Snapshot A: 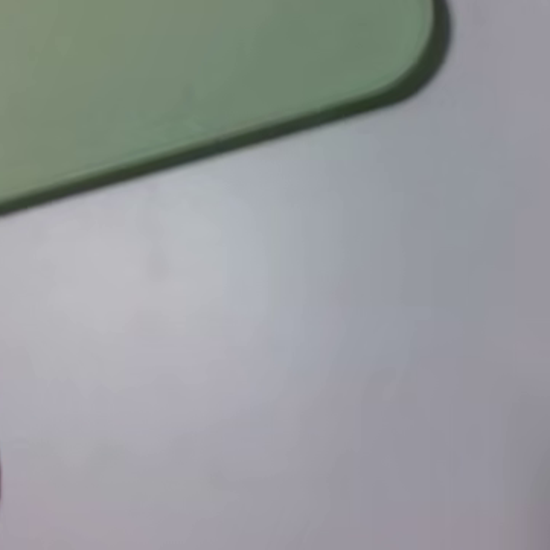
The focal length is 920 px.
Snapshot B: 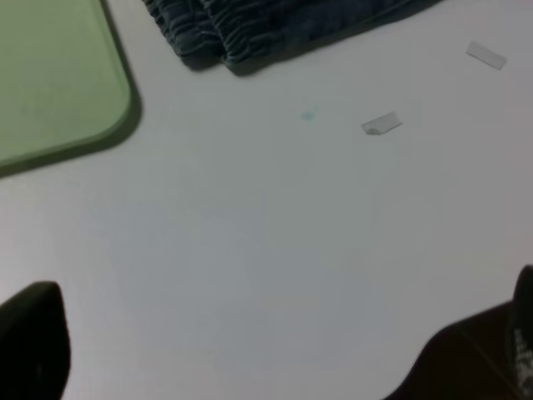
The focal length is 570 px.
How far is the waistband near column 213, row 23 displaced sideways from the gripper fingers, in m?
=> Approximately 0.034 m left.
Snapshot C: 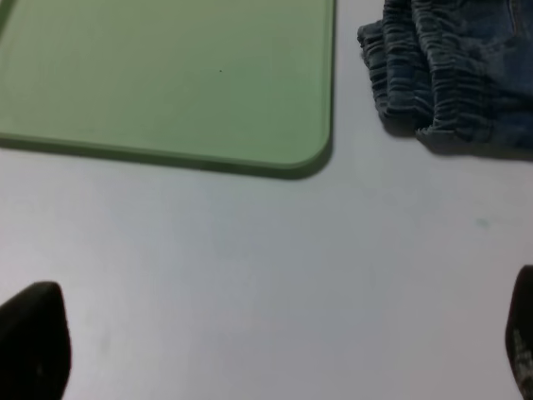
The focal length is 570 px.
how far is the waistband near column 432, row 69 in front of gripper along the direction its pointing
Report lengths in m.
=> Approx. 0.262 m.
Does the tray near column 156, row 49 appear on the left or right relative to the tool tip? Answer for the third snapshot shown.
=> Left!
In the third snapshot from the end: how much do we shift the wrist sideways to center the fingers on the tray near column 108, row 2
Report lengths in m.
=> Maybe 0.090 m left.
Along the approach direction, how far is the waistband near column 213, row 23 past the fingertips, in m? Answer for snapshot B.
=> Approx. 0.263 m.
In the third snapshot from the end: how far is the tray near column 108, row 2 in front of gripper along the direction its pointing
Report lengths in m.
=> It's 0.275 m.
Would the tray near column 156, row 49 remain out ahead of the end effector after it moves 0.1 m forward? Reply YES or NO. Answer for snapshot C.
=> YES
